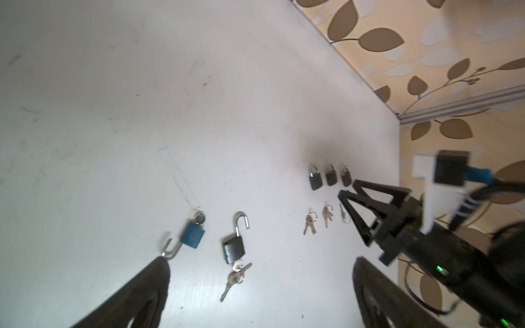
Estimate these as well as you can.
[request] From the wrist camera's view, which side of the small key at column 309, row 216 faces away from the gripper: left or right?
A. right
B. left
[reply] A. right
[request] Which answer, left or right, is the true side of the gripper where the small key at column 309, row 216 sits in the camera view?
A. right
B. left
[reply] A. right
